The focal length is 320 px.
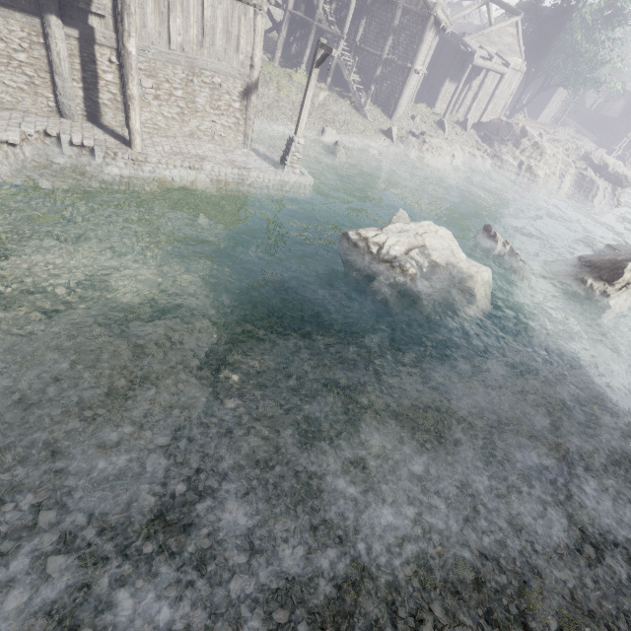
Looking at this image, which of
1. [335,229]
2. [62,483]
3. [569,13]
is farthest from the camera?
[569,13]

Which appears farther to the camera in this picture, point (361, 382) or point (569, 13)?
point (569, 13)

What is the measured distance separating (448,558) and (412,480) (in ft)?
4.55

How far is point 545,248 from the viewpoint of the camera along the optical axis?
2077 cm

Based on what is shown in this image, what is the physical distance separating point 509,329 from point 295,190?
37.5ft

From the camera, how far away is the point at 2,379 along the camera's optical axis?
620 cm

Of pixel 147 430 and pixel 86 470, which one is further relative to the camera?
pixel 147 430

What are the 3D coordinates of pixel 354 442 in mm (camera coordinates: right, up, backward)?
(879, -2858, -7117)

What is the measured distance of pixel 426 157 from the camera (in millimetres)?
23688

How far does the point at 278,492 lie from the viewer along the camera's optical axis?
591cm

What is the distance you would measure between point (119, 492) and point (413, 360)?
7.91 meters

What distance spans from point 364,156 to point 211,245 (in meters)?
14.6

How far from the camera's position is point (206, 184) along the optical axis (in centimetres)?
1335

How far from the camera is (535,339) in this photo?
42.0ft

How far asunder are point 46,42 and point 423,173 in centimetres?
2074

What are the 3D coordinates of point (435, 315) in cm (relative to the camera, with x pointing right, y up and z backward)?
(443, 2, -1166)

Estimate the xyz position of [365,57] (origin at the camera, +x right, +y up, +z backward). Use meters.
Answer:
(3.80, 19.70, -24.11)

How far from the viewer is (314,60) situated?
12.7m

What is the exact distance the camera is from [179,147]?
13.4m

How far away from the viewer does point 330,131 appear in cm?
2066

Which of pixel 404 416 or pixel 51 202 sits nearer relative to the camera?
pixel 404 416

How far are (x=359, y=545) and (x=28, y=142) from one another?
1551 cm

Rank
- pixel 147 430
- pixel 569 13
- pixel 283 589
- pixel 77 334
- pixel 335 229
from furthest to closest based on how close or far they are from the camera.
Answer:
1. pixel 569 13
2. pixel 335 229
3. pixel 77 334
4. pixel 147 430
5. pixel 283 589
